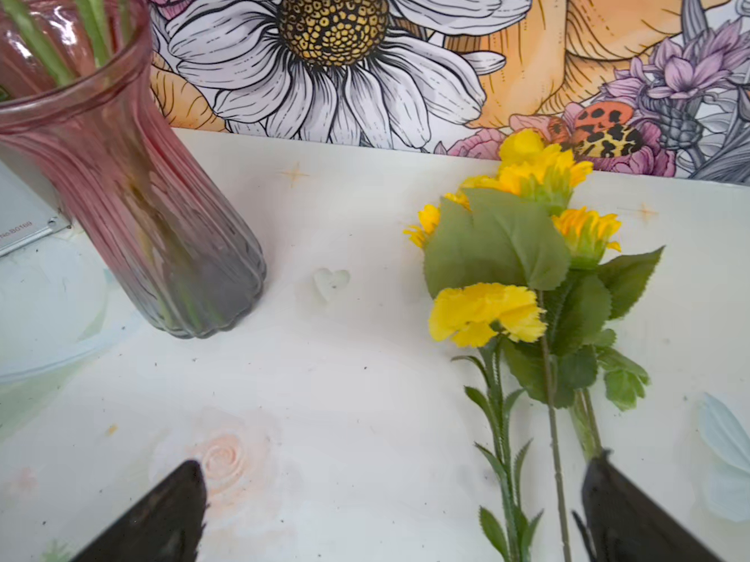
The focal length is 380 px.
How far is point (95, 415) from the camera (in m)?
0.29
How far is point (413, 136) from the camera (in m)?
0.44
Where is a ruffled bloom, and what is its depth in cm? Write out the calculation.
Position in the image: (478, 309)
Opposite edges: (429, 320), (541, 309)
Span in pixels = sqrt((541 - 429)^2 + (320 - 309)^2) = 113 px
True span ≈ 7.3 cm
Distance from the camera = focal length * true span / span in pixels = 380 * 7.3 / 113 = 24.5 cm
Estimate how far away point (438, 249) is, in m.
0.30
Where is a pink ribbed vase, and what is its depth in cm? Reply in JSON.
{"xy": [177, 246], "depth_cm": 24.1}
